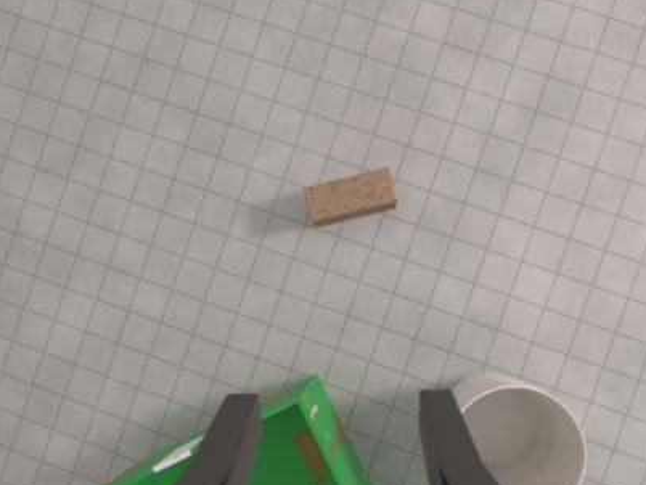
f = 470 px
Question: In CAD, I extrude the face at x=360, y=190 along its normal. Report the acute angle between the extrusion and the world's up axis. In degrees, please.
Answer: 0

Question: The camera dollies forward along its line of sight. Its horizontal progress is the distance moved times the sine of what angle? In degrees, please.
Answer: 9

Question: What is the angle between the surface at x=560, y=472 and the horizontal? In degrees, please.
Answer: 86

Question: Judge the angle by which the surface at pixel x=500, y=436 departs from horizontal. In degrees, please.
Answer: 0

